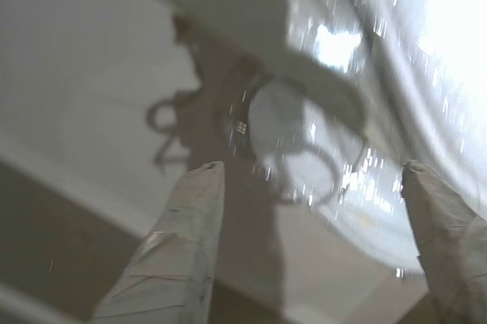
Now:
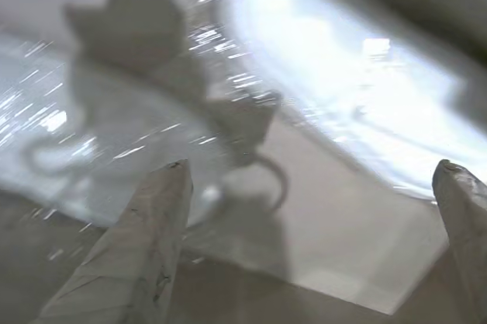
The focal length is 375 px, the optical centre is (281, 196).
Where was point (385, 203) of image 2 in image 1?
[356, 260]
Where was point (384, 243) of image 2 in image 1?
[356, 292]
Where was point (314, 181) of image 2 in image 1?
[300, 238]
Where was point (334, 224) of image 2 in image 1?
[315, 272]
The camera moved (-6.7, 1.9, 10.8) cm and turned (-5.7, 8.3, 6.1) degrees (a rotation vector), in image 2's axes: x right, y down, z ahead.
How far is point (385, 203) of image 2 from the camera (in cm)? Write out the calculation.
In image 1: (356, 260)
Lens distortion: small
With the camera's turn undone = (356, 260) rotated by (5.7, -8.3, -6.1) degrees = (304, 216)
Disparity in x = 304 - 385 = -81 px
Pixels from centre = 304 - 281 = 23 px
Depth = (focal length × move right - pixels from centre × move ahead) / disparity = (375 × (-6.7) - 23 × 10.8) / (-81) = (-2512.5 - 248.4) / (-81) = -2760.9 / (-81) = 34.1 cm
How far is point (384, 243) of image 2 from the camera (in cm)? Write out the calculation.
In image 1: (356, 292)
Lens distortion: small
With the camera's turn undone = (356, 292) rotated by (5.7, -8.3, -6.1) degrees = (307, 246)
Disparity in x = 307 - 384 = -77 px
Pixels from centre = 307 - 281 = 26 px
Depth = (focal length × move right - pixels from centre × move ahead) / disparity = (375 × (-6.7) - 26 × 10.8) / (-77) = (-2512.5 - 280.8) / (-77) = -2793.3 / (-77) = 36.3 cm
